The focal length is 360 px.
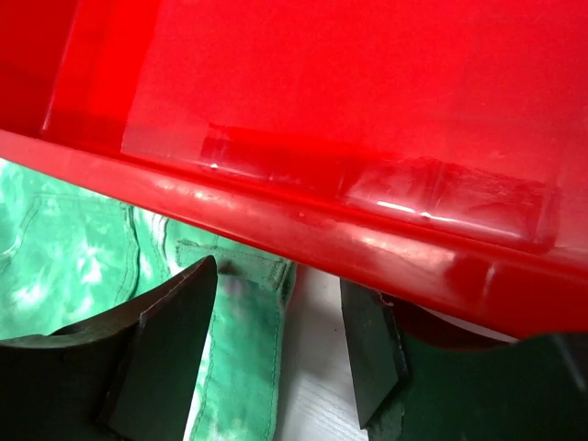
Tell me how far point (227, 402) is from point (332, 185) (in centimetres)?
10.7

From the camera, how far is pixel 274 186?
0.579ft

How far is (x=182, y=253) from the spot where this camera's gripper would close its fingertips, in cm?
4.8

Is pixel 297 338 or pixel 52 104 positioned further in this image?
pixel 52 104

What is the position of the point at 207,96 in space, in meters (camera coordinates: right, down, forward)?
(-0.051, -0.076, 0.208)

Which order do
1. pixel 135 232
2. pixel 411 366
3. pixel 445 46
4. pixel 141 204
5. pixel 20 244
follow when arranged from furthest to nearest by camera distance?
1. pixel 20 244
2. pixel 135 232
3. pixel 445 46
4. pixel 141 204
5. pixel 411 366

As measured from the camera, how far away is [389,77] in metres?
0.155

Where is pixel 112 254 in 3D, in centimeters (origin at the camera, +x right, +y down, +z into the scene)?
(-11.1, 1.7, 21.8)

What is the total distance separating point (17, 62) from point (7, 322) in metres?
0.198

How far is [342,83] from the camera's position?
166 millimetres

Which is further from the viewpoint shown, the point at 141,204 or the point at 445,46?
the point at 445,46

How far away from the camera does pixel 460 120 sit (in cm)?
13.9

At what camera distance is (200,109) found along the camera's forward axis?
20.9 cm

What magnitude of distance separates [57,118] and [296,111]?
227 mm

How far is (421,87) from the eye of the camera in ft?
0.485

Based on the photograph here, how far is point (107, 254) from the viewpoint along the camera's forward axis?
0.723ft

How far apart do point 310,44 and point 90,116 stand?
0.183 meters

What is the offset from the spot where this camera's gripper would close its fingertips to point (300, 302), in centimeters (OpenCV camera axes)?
(0.9, 1.7, 0.9)

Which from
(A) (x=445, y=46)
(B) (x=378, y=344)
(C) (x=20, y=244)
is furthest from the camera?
(C) (x=20, y=244)

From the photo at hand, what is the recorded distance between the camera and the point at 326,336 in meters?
0.150

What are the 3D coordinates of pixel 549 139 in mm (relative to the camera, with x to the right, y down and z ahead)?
(89, -30, 123)

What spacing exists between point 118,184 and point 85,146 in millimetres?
180

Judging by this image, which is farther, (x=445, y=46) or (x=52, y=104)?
(x=52, y=104)

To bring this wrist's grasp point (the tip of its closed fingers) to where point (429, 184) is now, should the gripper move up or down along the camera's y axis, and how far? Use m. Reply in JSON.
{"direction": "up", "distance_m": 0.033}

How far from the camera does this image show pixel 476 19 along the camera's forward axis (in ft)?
0.461

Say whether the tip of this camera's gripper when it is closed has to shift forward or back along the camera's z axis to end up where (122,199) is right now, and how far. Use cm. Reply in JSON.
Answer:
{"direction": "back", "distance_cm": 3.3}
